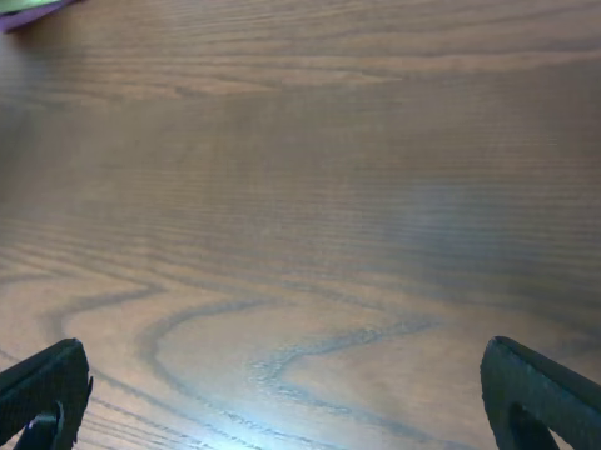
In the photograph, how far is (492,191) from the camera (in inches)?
10.44

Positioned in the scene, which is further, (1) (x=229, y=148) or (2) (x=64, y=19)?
(2) (x=64, y=19)

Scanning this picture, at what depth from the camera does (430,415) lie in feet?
0.76

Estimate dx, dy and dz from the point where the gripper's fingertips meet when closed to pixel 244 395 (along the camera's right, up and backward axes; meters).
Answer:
(-0.031, -0.077, -0.168)

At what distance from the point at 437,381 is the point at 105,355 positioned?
9.25 inches

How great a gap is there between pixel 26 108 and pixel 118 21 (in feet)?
0.47

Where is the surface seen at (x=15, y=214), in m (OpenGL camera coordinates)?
(-0.280, 0.010, -0.381)

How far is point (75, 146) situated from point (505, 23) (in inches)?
15.40

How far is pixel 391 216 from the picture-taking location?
27.8 cm

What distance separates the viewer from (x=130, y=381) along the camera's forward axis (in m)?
0.29

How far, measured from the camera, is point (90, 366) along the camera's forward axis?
30.0cm

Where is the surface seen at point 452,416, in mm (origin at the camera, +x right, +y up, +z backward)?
(84, -106, -228)

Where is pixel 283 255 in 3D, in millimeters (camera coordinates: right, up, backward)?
(-12, -22, -289)

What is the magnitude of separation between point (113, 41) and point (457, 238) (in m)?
0.41

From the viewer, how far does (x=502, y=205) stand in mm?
261

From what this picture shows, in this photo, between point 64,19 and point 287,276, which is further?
point 64,19

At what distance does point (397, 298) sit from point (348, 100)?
15.8 centimetres

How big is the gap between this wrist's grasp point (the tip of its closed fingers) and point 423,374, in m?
0.17

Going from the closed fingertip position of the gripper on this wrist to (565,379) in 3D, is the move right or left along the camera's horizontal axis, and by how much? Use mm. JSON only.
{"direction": "right", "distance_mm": 52}

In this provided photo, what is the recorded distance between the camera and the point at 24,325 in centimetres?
33.1

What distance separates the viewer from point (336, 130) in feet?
1.03

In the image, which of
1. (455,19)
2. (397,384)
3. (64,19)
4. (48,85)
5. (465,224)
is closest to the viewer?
(397,384)

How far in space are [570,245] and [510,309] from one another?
5.1cm

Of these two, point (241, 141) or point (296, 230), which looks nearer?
point (296, 230)

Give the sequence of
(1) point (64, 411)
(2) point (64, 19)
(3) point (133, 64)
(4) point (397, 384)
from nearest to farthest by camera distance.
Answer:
(1) point (64, 411) → (4) point (397, 384) → (3) point (133, 64) → (2) point (64, 19)

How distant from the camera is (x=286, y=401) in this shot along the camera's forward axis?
0.833 ft

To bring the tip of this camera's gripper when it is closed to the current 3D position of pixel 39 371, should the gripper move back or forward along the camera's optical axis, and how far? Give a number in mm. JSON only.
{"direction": "back", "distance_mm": 17}
